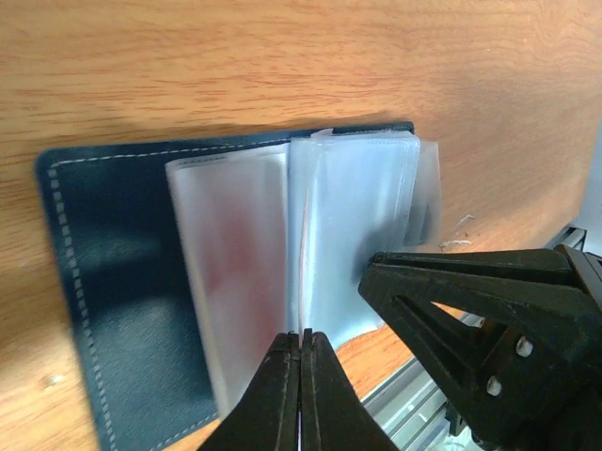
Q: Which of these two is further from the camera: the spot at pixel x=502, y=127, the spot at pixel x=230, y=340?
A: spot at pixel x=502, y=127
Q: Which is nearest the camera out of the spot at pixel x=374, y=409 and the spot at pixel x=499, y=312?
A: spot at pixel x=499, y=312
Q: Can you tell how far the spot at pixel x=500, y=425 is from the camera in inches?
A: 5.3
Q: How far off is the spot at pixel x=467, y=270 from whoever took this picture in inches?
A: 6.0
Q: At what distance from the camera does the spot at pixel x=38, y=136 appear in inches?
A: 3.4
